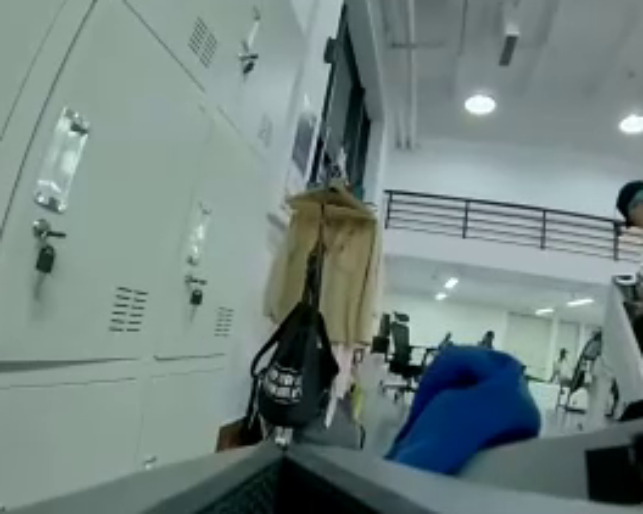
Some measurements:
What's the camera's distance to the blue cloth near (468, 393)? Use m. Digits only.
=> 0.12
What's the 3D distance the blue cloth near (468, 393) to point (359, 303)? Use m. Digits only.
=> 1.61
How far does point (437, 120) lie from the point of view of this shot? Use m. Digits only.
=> 5.89
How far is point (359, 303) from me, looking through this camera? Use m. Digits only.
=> 1.72
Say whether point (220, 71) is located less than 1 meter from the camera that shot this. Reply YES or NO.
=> YES
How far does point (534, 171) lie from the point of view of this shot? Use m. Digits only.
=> 5.73
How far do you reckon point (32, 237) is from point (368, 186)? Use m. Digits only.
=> 5.57
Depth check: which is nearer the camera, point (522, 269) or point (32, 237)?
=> point (32, 237)
